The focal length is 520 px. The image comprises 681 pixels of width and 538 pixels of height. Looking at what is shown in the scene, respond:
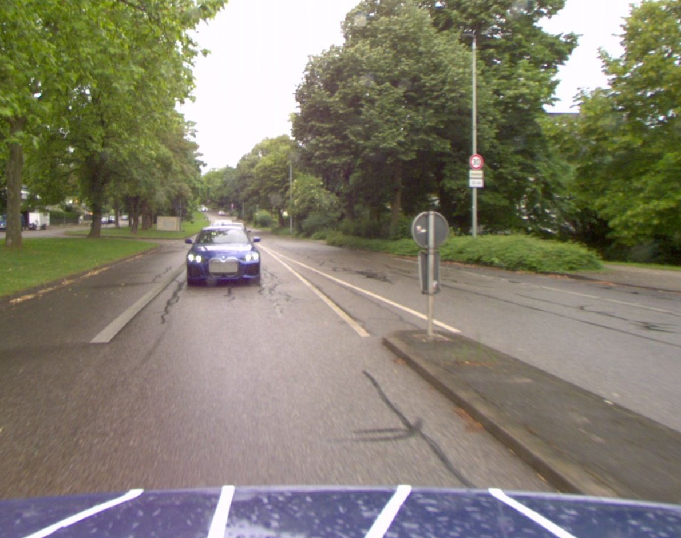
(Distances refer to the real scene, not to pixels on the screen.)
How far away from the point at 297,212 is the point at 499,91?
22.7 m

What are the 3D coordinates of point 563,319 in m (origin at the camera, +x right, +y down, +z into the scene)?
(3.63, 0.82, 10.14)

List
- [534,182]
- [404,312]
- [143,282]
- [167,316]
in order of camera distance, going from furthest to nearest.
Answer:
1. [534,182]
2. [143,282]
3. [404,312]
4. [167,316]

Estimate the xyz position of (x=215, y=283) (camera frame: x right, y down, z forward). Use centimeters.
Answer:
(-304, 33, 1198)

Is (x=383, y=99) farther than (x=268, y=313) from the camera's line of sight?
Yes

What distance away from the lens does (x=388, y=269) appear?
19186 millimetres

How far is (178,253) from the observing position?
25745 mm

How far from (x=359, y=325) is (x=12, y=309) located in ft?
23.1

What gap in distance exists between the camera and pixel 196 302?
34.4ft

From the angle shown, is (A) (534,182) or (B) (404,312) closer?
(B) (404,312)

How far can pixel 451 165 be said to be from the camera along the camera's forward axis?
33.9 meters

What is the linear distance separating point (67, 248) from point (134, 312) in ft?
49.8

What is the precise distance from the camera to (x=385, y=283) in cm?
1451

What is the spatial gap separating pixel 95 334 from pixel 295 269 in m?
10.5

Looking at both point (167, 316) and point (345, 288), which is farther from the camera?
point (345, 288)

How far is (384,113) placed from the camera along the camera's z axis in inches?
991

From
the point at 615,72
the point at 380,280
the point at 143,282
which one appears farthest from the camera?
the point at 615,72

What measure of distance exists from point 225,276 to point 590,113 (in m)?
18.6

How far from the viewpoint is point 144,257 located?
928 inches

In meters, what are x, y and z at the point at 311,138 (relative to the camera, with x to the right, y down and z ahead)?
(-1.75, -6.76, 26.68)

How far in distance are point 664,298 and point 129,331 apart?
12494 mm

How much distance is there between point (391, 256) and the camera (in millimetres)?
26292

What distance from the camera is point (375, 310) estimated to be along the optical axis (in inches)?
392
